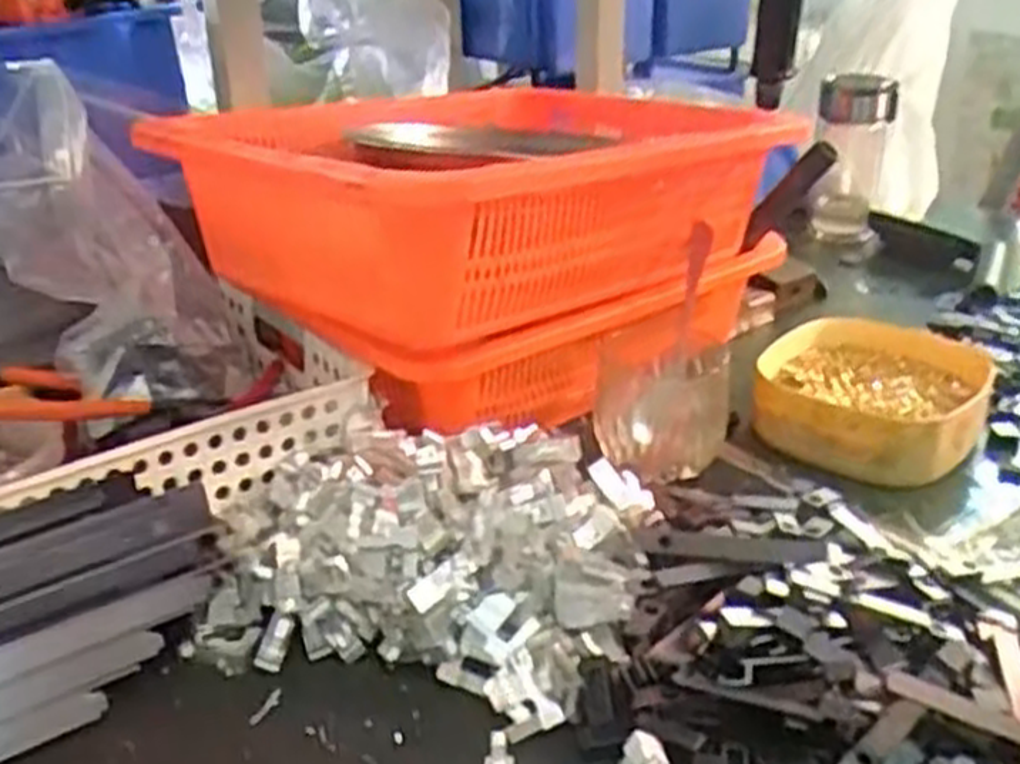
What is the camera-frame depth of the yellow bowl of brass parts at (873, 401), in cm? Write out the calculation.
Edges: (751, 393), (992, 391)
Actual size across the view: about 16.7 cm
Apparent size = sqrt((992 - 751)^2 + (393 - 391)^2) = 241 px
Focal length: about 1070 px
Depth = focal length * actual size / apparent size = 1070 * 16.7 / 241 = 74.1 cm
